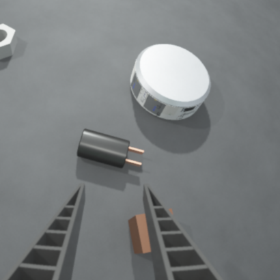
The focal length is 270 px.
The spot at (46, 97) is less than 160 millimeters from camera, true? no
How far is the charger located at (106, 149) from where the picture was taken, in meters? 0.231 meters
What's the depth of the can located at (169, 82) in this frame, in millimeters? 262 millimeters
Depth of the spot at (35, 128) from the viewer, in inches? 9.6 inches
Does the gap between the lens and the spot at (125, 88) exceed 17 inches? no
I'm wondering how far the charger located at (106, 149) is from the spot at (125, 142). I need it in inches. 0.8 inches
